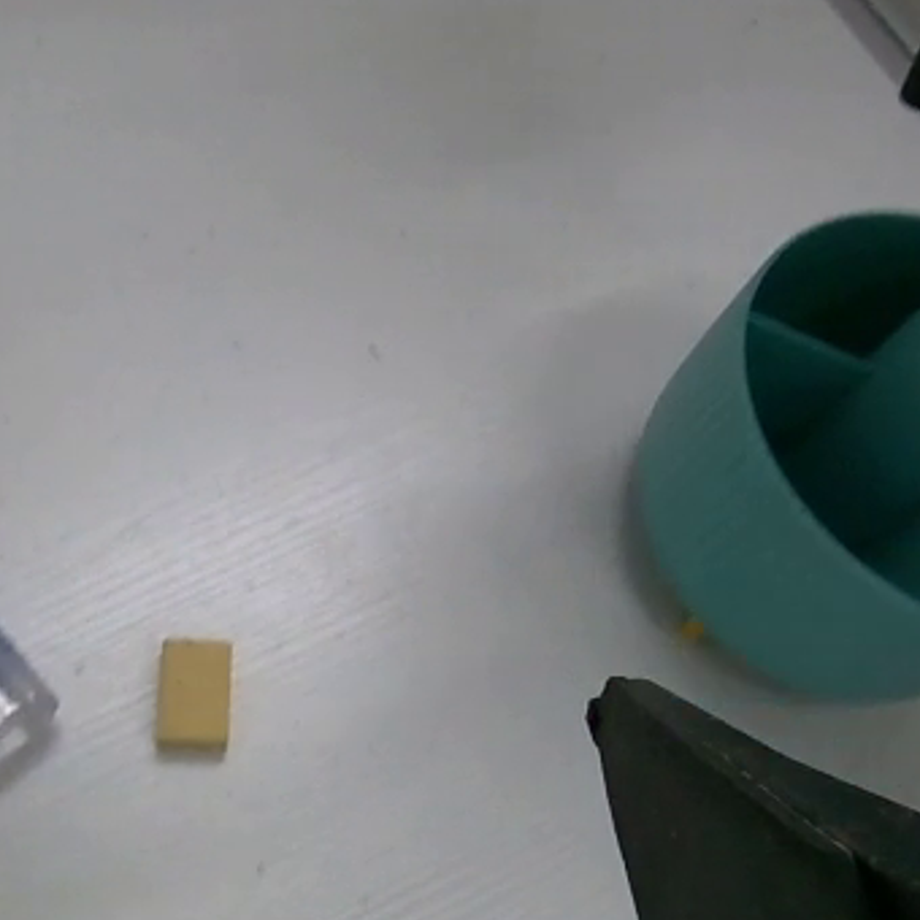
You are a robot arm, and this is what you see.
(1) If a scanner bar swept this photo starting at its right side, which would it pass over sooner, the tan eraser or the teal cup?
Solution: the teal cup
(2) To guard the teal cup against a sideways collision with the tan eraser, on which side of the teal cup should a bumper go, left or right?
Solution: left
